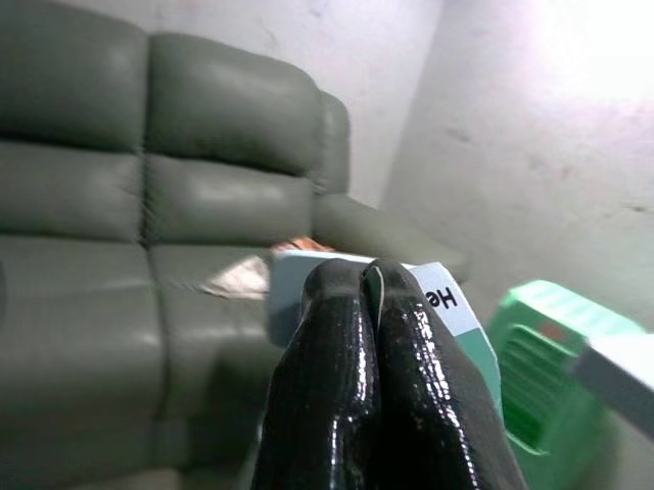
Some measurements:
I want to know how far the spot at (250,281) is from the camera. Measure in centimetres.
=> about 99.1 centimetres
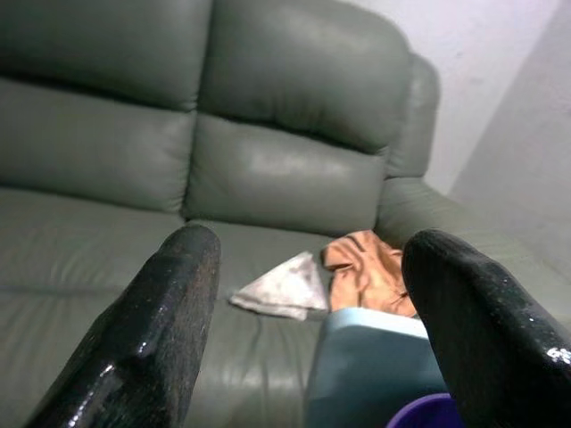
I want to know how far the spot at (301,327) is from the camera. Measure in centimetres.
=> about 62.9 centimetres
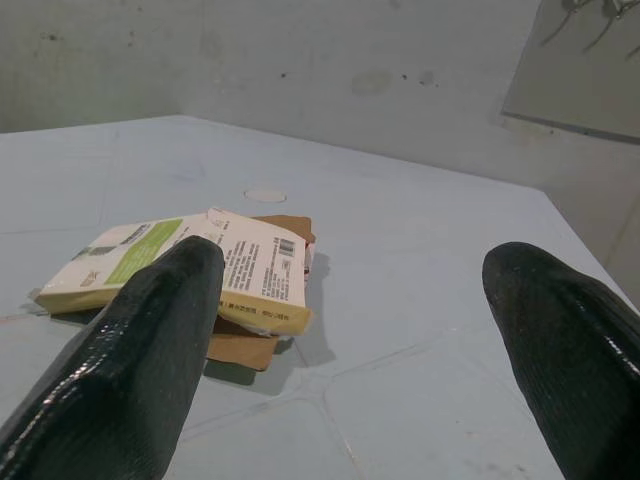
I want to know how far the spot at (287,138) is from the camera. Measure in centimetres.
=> about 86.6 centimetres
